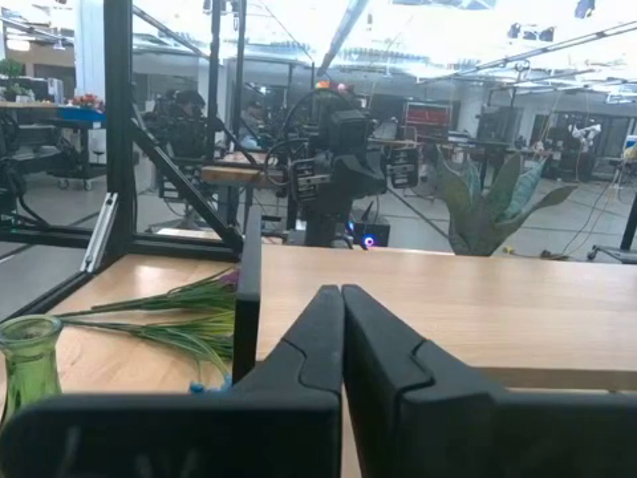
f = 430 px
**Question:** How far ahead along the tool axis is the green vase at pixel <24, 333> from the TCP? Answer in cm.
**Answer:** 12.2

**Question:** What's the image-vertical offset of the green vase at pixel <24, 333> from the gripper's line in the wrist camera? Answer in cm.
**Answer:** 8.8 down

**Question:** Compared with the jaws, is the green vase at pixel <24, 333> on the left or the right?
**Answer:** left

